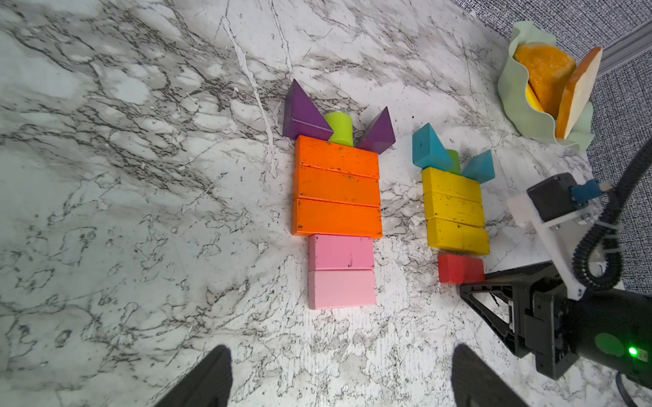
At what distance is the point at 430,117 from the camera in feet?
1.172

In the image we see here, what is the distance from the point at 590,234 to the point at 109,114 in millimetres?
357

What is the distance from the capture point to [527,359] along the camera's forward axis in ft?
1.057

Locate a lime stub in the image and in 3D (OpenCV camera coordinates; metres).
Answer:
[339,128], at (0.015, -0.070, 0.267)

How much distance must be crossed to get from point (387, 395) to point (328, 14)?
1.274 feet

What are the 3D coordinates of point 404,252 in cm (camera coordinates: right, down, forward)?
(8.4, 4.9, 28.2)

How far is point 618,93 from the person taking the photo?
572 millimetres

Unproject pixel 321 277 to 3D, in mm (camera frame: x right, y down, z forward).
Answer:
(-3, 58, 221)

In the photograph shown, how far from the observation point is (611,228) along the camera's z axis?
178 millimetres

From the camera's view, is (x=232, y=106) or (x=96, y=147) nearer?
(x=96, y=147)

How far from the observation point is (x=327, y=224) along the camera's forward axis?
23.6cm

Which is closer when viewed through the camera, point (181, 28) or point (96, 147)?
point (96, 147)

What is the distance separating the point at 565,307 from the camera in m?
0.199

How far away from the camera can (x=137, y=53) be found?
22.0 cm

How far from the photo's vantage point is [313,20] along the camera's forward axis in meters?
0.312

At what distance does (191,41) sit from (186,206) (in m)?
0.141

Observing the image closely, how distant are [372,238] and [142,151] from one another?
201 millimetres

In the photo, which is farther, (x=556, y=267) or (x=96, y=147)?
(x=556, y=267)
